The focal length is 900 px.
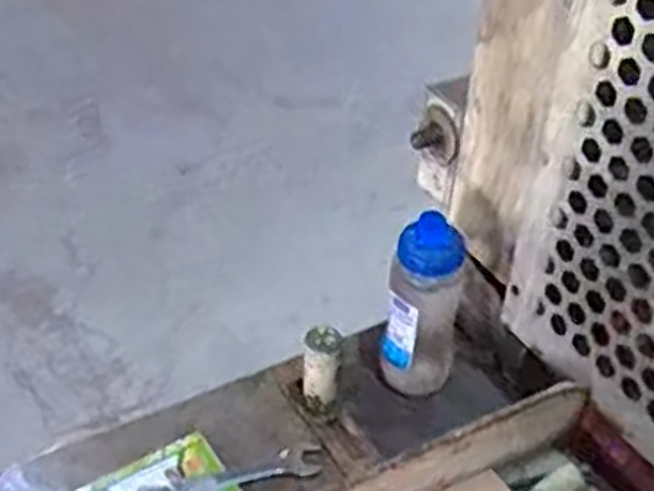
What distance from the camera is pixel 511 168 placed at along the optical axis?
33.48 inches

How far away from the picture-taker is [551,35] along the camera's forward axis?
757 mm

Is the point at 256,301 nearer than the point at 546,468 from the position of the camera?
No

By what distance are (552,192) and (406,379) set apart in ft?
0.869

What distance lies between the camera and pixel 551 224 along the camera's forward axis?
0.797 m

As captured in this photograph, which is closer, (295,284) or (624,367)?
(624,367)

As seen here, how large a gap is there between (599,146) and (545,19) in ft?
0.400

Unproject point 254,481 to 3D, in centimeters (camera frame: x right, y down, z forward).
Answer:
(-6.8, 22.2, 84.4)

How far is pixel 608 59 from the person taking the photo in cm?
67.9

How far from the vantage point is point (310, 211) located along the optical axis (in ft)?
8.413

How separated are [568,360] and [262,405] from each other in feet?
1.009

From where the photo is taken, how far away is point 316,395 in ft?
2.953

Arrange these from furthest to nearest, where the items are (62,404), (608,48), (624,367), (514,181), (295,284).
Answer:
(295,284) → (62,404) → (514,181) → (624,367) → (608,48)

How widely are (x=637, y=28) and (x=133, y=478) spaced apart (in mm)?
585

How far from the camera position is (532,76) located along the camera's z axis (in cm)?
79.6

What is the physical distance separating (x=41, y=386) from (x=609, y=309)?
1.757m

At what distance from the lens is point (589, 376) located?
2.629ft

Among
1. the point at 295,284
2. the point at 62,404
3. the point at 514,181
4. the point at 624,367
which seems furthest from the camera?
the point at 295,284

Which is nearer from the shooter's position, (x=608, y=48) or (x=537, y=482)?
(x=608, y=48)

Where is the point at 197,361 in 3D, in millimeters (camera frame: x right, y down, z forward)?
(-317, 285, 2196)

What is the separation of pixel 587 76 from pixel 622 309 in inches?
7.70

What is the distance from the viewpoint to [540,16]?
765 mm

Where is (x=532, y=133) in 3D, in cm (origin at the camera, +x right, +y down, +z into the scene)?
(18.2, -9.9, 80.7)
